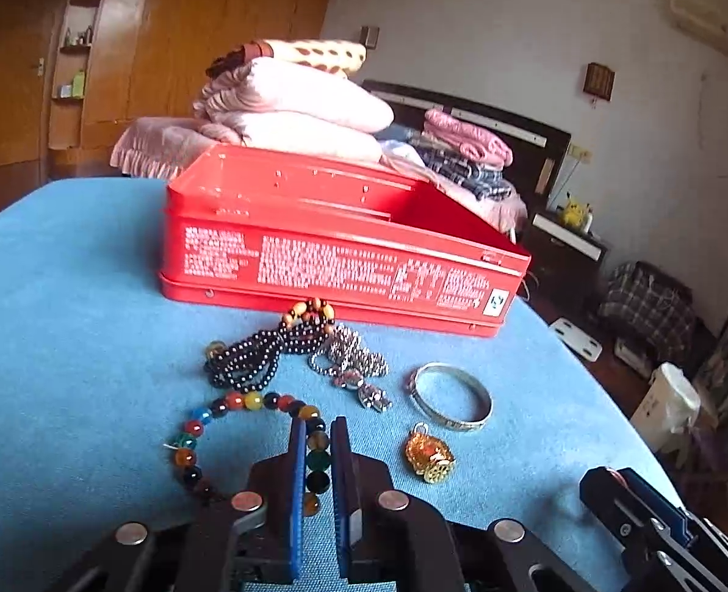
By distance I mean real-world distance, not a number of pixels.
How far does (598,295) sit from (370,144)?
5.473 ft

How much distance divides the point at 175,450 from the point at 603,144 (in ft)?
8.798

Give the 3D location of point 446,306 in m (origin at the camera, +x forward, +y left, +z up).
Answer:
(0.250, -0.056, -0.007)

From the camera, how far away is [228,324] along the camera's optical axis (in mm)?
199

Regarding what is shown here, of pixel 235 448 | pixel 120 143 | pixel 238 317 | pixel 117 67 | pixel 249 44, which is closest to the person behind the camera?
pixel 235 448

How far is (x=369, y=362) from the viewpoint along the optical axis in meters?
0.193

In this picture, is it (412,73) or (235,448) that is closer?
(235,448)

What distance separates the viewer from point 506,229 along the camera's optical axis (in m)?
2.049

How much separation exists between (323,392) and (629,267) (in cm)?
227.1

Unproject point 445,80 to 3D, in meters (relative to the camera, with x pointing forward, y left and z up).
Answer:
(2.607, -0.692, 1.726)

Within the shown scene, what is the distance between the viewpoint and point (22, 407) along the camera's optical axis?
10.3 cm

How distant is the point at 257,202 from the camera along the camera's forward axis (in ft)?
0.621

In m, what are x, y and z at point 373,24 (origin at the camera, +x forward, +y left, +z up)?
(2.905, -0.180, 2.614)

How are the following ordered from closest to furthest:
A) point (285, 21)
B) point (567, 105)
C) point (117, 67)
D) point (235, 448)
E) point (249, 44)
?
point (235, 448)
point (249, 44)
point (567, 105)
point (117, 67)
point (285, 21)

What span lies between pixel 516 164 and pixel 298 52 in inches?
70.85

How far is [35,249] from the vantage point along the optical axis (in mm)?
209

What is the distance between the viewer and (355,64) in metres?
1.246

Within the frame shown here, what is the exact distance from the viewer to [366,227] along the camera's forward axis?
8.23 inches

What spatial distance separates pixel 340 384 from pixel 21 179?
10.753 ft

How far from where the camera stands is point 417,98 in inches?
109.79

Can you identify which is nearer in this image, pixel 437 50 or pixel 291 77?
pixel 291 77

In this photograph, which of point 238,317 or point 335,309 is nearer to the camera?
point 238,317

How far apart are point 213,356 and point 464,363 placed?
0.152 meters
